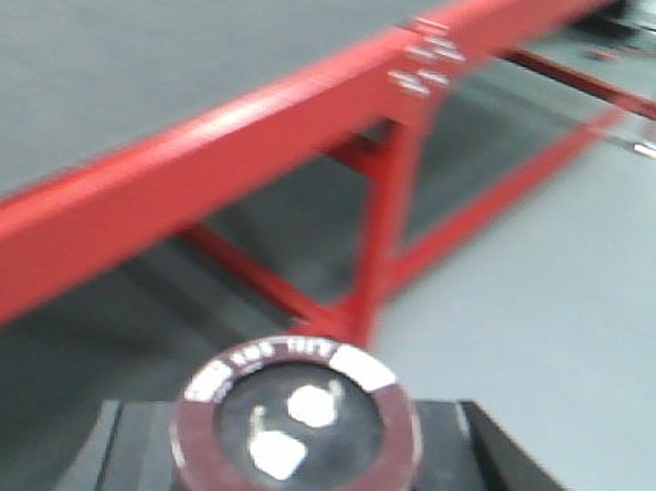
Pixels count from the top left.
[INFO] point [231, 26] → the cylindrical capacitor at pixel [296, 436] length (cm): 87.7
[INFO] nearer of the cylindrical capacitor at pixel [296, 436] and point [502, 337]: cylindrical capacitor at pixel [296, 436]
[INFO] spatial distance point [81, 159] to point [220, 70] (cm): 21.3
[INFO] point [426, 278] depth estimate (cm): 157.3
